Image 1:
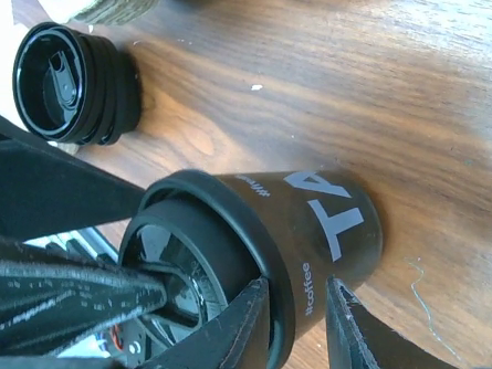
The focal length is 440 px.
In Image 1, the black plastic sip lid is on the left.
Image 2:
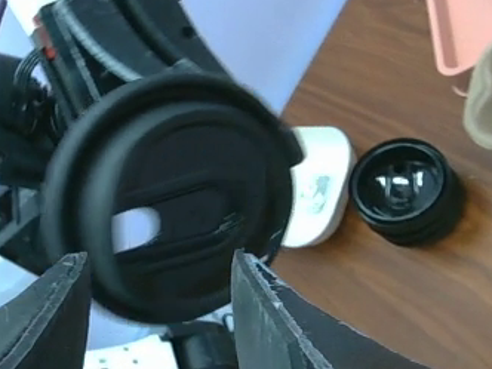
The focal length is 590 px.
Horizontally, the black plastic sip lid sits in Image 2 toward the right.
